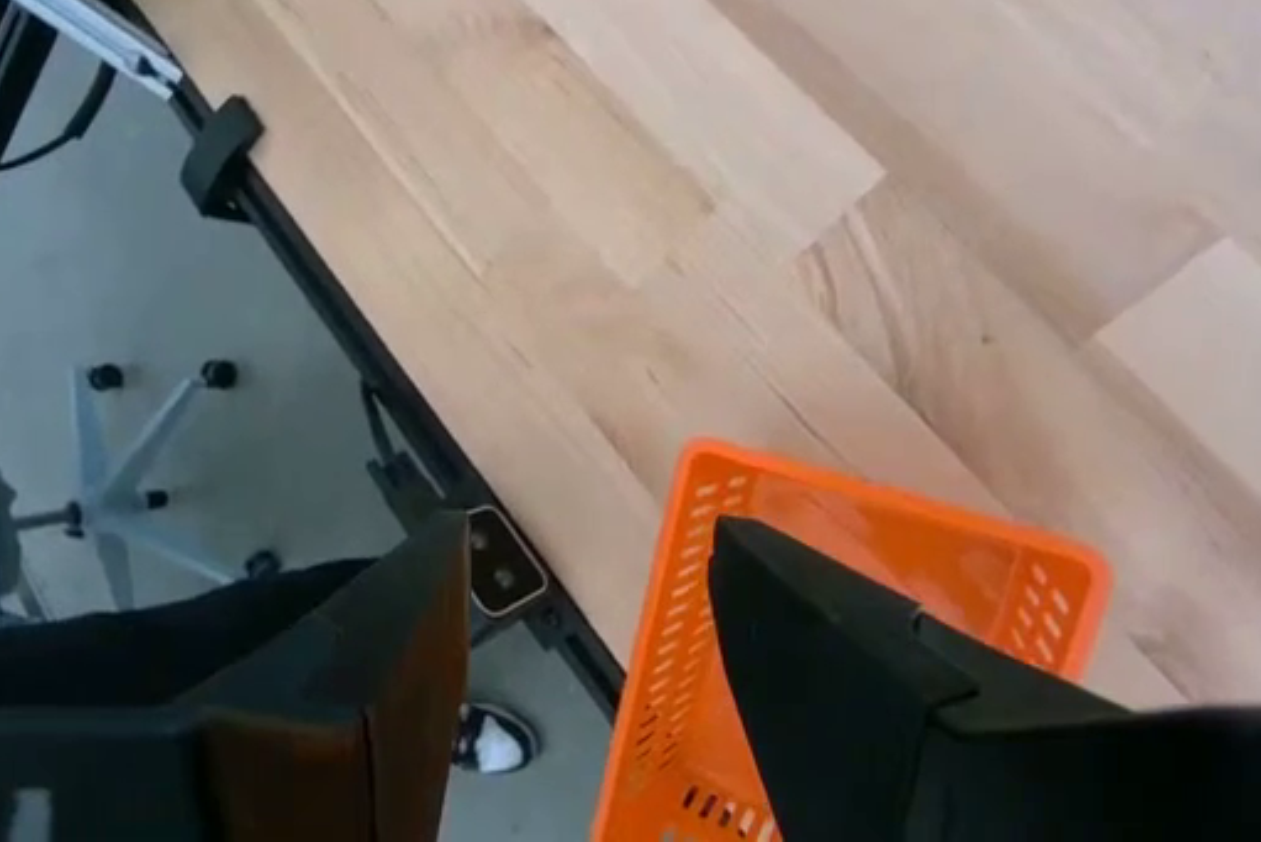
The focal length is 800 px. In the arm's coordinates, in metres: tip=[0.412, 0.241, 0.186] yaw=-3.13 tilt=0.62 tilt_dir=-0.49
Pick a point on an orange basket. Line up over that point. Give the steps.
Orange basket: pixel (1005, 581)
Spot straight below the gripper: (855, 421)
Error right in the image ~ 0.046 m
Error up in the image ~ -0.049 m
Image right, in the arm's axes = (cos(yaw), sin(yaw)) = (cos(-3.13), sin(-3.13)) = (-1.000, -0.012)
Image up, in the arm's axes = (-sin(yaw), cos(yaw)) = (0.012, -1.000)
Move = error right * image right + error up * image up = 0.046 * (-1.000, -0.012) + (-0.049) * (0.012, -1.000) = (-0.047, 0.048) m
New position = tip + move = (0.412, 0.241) + (-0.047, 0.048) = (0.365, 0.289) m
Length of the move = sqrt((-0.047)**2 + 0.048**2) = 0.067 m
Lined up to begin with (within 0.02 m)? 0.067 >= 0.02, so no
